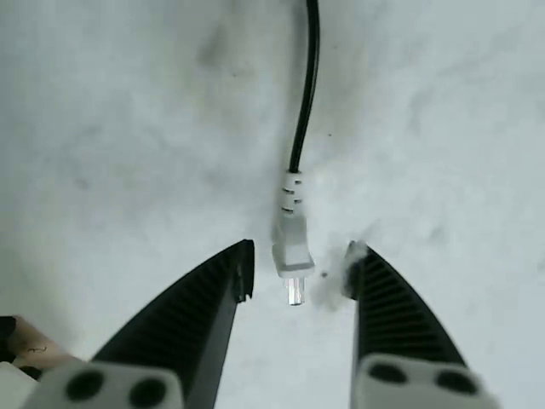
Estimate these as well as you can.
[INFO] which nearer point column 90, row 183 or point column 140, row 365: point column 140, row 365
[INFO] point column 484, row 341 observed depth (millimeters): 188
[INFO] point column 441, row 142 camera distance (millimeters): 143
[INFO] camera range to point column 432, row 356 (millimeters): 83
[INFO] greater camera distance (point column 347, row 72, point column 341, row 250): point column 341, row 250
